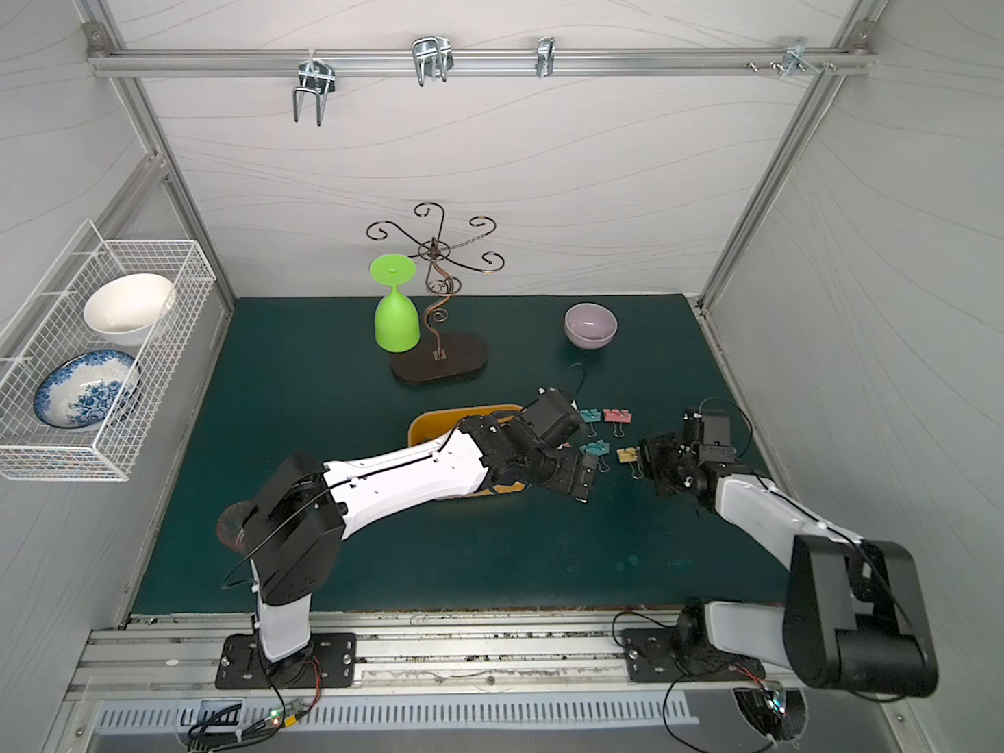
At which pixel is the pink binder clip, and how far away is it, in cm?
(618, 418), 100.7 cm
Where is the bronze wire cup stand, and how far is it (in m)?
(440, 355), 1.109 m
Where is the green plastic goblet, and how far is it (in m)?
(397, 326), 0.885 m
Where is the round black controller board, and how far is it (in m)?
(781, 713), 0.723 m
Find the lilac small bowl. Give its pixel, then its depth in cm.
(589, 326), 116.6 cm
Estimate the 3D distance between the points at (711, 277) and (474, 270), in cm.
71.3
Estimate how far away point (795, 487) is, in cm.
98.5
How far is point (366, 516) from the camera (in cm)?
46.9
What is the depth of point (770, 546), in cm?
54.7
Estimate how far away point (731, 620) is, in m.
0.613
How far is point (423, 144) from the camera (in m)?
0.956
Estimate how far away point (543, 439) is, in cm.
62.5
